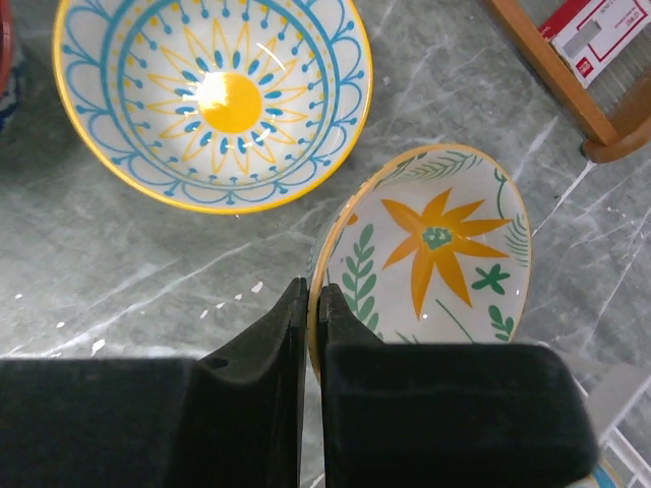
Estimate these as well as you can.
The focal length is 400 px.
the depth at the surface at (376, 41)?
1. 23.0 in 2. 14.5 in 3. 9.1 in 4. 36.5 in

3.

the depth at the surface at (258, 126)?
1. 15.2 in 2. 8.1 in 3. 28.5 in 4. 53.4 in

2.

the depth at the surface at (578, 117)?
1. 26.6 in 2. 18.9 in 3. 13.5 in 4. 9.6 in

4.

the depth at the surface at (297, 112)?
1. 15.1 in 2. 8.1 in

2.

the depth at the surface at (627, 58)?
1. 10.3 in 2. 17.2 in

1.

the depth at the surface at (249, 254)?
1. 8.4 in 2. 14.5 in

1.

